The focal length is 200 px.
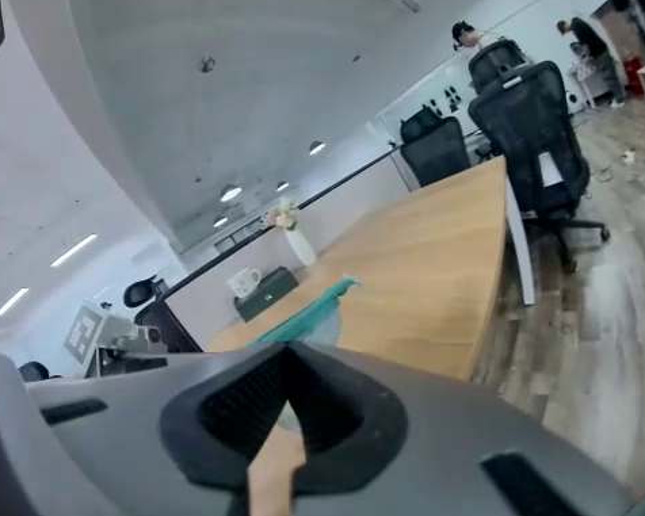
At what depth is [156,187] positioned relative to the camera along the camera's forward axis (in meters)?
3.469

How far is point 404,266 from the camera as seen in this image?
0.479 m

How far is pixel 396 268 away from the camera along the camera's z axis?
1.615ft

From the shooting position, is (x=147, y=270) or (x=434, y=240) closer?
(x=434, y=240)

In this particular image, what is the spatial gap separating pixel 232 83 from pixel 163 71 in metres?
1.287

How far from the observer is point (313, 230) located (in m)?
1.059

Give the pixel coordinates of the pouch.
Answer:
[312,310]

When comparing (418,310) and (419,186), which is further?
(419,186)

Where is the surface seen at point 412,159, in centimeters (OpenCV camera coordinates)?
(73.8, -76.5, 148.2)

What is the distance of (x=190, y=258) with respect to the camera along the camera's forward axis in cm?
550.0

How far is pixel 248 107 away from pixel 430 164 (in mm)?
3933

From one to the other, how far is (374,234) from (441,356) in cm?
61.5

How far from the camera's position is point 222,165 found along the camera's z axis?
481.5cm

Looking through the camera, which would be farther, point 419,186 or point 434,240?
point 419,186

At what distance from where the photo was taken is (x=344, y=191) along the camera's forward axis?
1.206m

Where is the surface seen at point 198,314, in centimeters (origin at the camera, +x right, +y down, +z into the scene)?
(-49.5, 24.3, 72.6)

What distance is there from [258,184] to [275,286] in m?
6.527

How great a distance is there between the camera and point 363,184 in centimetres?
130.7
